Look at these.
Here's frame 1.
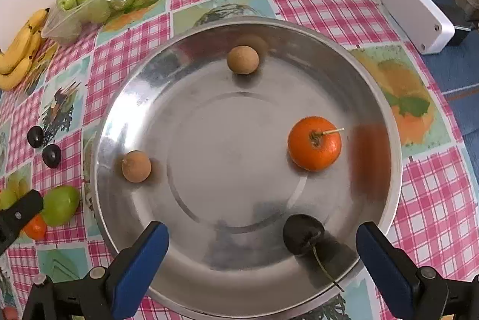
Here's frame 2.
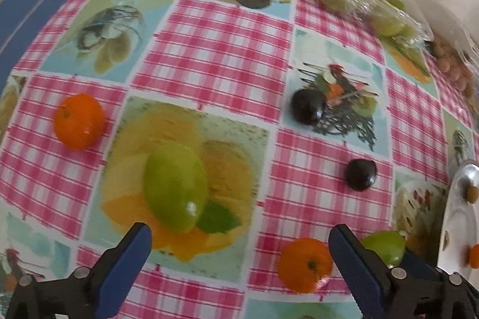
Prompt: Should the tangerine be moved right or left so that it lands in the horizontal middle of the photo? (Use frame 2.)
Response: Right

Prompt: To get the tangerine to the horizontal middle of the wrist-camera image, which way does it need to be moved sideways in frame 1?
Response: Left

